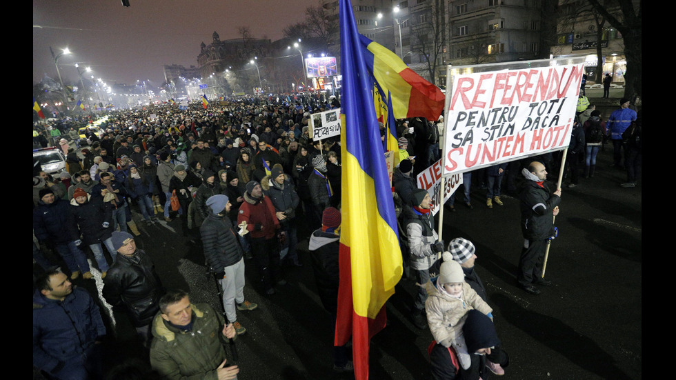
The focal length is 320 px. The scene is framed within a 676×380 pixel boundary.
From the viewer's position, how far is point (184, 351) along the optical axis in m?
2.71

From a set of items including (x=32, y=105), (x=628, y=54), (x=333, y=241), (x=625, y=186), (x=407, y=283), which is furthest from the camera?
(x=628, y=54)

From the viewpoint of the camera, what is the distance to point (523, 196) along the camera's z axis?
4660mm

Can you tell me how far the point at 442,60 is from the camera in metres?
52.6

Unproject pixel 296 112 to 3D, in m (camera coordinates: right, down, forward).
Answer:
(-2.76, -5.10, 21.17)

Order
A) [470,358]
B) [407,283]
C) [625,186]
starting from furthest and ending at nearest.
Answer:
[625,186], [407,283], [470,358]

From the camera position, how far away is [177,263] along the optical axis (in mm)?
7031

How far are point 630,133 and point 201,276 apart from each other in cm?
1089

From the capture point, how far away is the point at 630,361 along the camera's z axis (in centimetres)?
369

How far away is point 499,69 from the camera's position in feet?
12.6

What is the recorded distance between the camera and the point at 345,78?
305 cm

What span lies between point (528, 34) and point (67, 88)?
228 ft

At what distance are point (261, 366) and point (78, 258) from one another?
495 centimetres

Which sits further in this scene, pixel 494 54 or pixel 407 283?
pixel 494 54

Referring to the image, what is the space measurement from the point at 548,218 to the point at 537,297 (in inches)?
50.1

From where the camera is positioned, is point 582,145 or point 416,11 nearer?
point 582,145

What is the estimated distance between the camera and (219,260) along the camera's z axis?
4.39 metres

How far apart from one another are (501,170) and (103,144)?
16.1 m

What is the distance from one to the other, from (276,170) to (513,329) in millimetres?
4489

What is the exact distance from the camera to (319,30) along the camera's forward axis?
5850cm

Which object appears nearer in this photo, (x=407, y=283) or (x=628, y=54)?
(x=407, y=283)

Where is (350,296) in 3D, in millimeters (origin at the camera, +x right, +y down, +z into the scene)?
(123, 1084, 3271)

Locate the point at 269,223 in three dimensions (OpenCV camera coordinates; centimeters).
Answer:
(-115, 57, 536)
